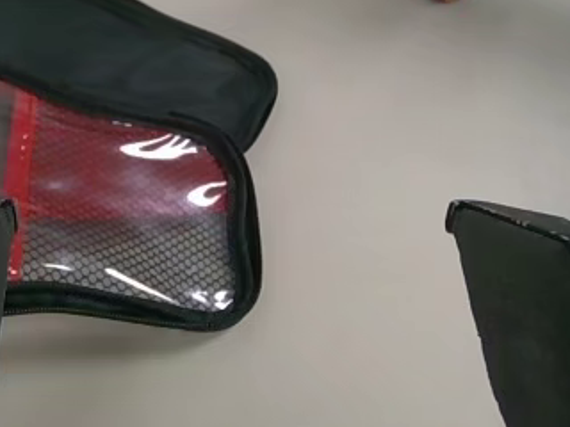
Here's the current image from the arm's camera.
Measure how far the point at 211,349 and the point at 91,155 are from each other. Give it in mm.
107 millimeters
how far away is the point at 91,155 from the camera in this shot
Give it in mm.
319 millimeters
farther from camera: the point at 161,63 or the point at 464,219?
the point at 161,63
